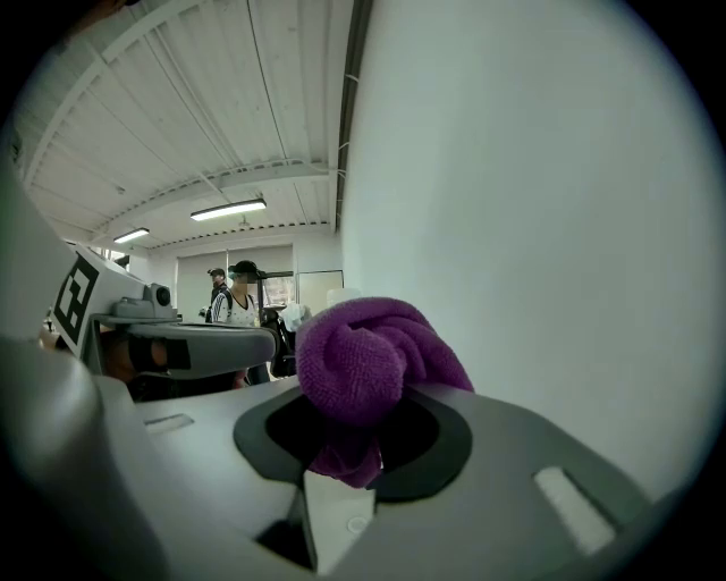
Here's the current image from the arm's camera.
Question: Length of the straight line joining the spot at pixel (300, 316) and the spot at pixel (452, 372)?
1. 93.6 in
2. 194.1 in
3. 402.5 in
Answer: 1

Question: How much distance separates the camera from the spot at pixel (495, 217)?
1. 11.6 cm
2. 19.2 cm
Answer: 2

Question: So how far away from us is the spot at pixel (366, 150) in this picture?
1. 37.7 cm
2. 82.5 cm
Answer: 2

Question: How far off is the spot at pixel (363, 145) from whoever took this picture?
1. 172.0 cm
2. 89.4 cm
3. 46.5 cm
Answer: 2

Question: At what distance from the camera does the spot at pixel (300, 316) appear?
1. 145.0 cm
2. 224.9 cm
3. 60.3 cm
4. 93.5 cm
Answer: 2

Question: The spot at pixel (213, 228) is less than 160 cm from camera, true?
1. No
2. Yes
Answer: 1

